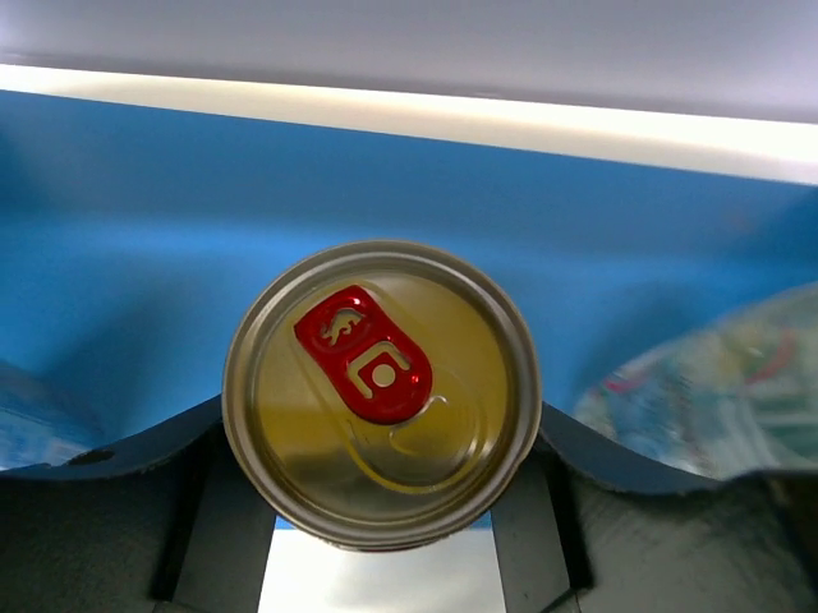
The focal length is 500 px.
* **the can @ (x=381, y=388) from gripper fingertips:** 6.1 centimeters.
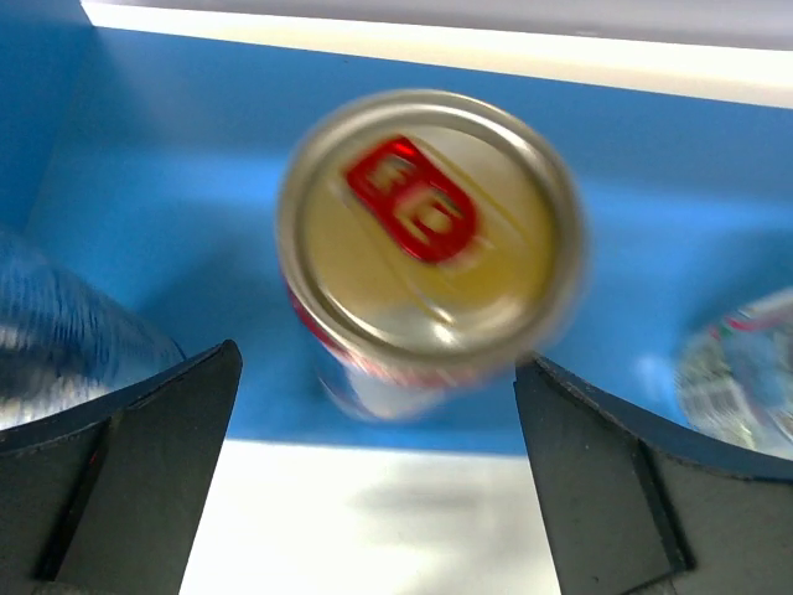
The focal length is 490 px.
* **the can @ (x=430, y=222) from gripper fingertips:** 7.6 centimeters.
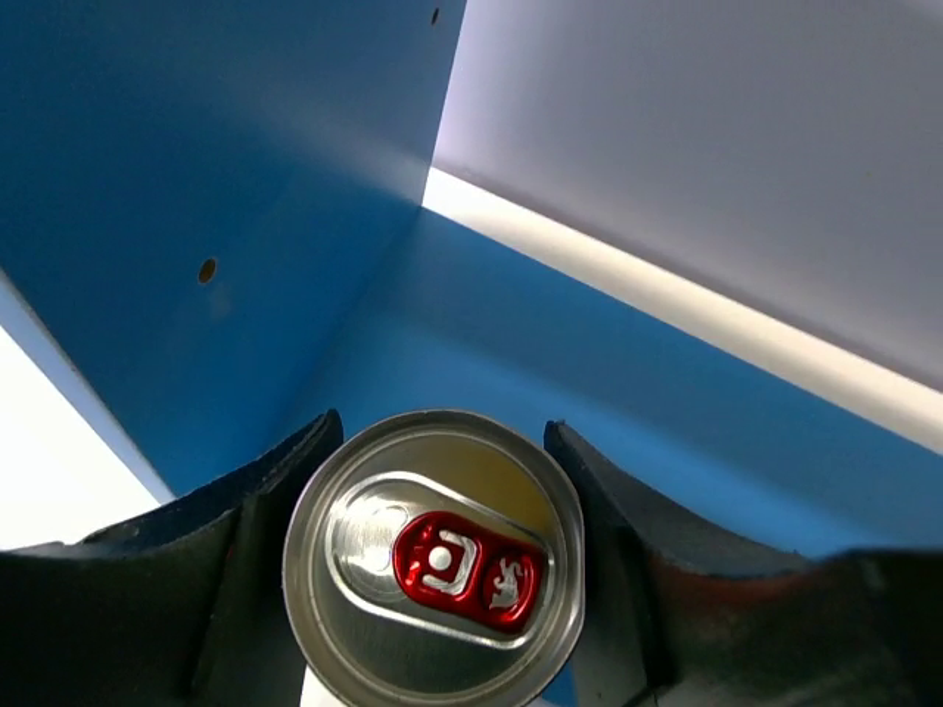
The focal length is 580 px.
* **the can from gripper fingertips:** 6.5 centimeters.
